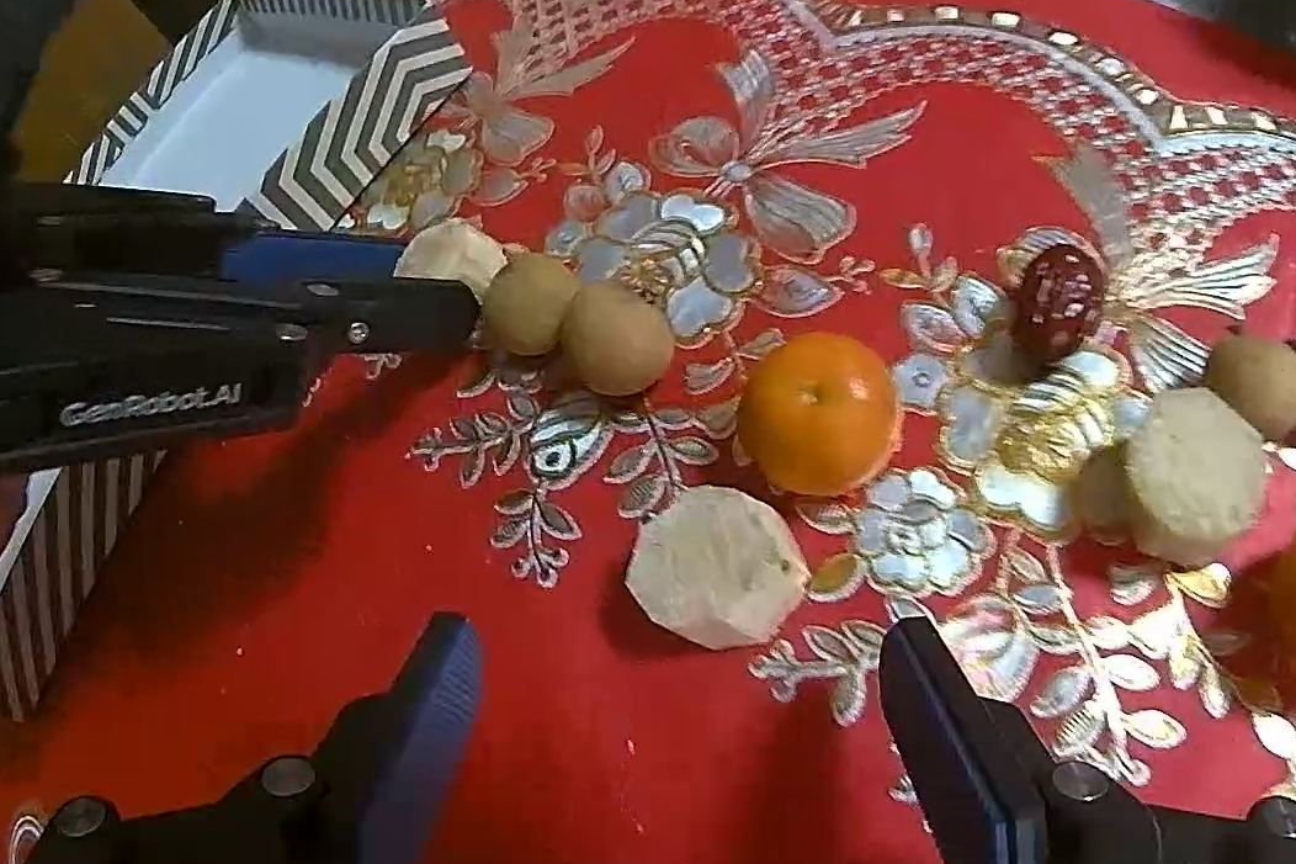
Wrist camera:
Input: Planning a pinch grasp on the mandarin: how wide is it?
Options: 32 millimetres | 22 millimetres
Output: 32 millimetres
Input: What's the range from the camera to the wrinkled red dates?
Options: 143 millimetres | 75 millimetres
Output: 143 millimetres
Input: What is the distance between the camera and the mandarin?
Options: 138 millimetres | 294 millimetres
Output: 138 millimetres
